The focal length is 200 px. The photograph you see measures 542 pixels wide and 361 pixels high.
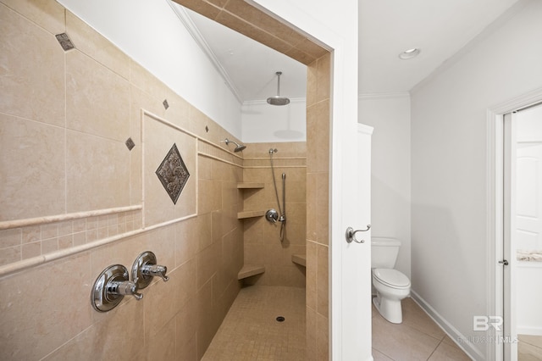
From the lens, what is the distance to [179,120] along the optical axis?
1265mm

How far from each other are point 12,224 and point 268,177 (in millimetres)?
2383

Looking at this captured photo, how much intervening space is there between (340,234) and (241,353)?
1452mm

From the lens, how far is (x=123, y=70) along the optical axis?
0.86m

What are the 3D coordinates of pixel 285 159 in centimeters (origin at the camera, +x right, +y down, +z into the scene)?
(21, -29, 279)

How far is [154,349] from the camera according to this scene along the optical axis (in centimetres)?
103

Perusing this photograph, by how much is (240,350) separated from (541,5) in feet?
10.3

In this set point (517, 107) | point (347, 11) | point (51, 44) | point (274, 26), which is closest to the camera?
point (51, 44)

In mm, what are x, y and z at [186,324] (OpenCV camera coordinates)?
(-570, 971, 1340)

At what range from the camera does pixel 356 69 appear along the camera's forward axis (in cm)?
105

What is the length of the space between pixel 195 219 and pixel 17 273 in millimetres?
953

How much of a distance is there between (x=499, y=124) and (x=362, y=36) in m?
1.23

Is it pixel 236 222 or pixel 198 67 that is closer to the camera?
pixel 198 67

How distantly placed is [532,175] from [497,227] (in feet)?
3.71

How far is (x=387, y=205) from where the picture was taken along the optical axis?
2.56 metres

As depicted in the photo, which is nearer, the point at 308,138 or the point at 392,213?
the point at 308,138

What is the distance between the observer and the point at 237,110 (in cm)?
267

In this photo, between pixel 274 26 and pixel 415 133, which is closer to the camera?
pixel 274 26

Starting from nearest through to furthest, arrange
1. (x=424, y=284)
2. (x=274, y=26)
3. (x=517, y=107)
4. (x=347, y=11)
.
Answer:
(x=274, y=26), (x=347, y=11), (x=517, y=107), (x=424, y=284)

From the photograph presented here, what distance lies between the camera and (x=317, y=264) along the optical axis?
3.37 ft

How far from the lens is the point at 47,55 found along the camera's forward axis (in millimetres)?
597

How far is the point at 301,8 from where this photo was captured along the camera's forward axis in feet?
2.64

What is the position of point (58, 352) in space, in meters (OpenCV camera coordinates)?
(-0.67, 0.54, 0.62)
